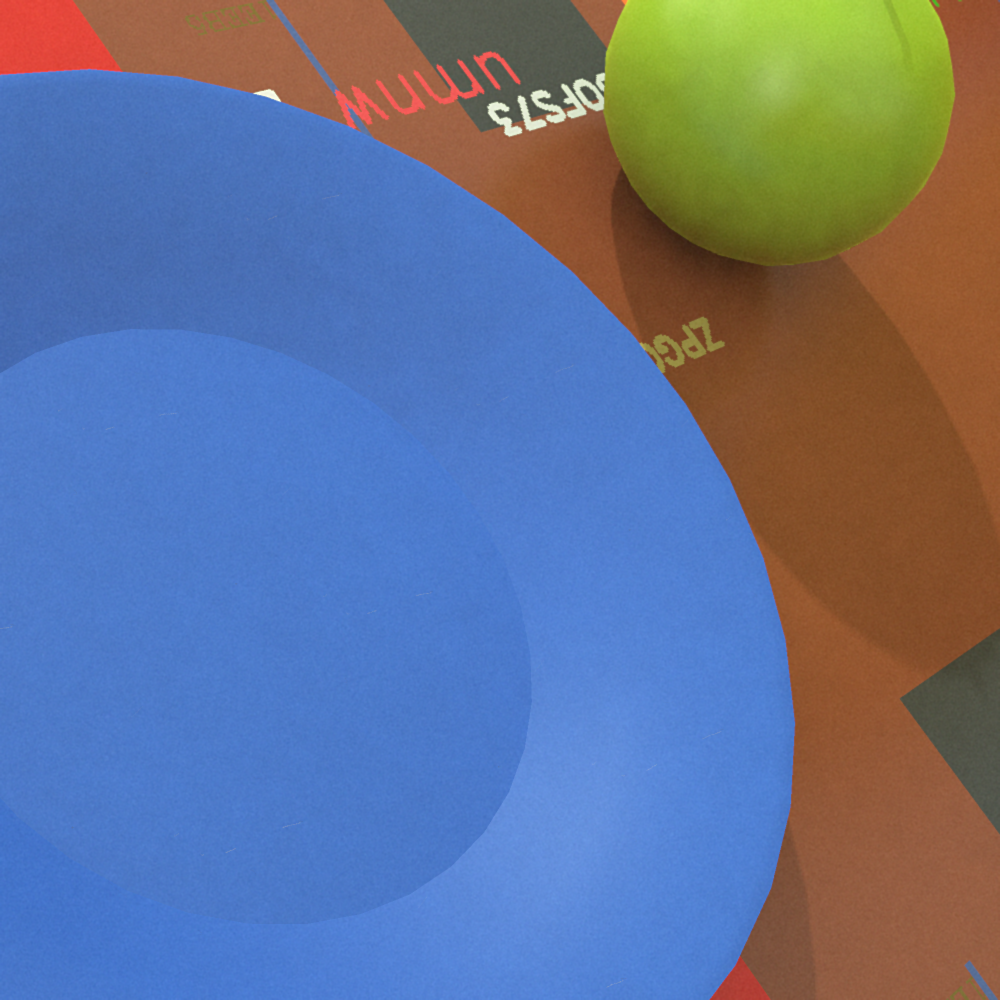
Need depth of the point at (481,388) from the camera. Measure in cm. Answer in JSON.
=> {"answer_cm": 36.9}
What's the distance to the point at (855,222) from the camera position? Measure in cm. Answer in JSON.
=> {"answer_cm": 40.7}
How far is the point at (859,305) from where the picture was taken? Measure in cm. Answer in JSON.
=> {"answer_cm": 45.6}
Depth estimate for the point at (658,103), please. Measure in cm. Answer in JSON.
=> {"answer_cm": 39.9}
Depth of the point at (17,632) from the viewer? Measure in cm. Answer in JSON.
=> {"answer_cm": 30.4}
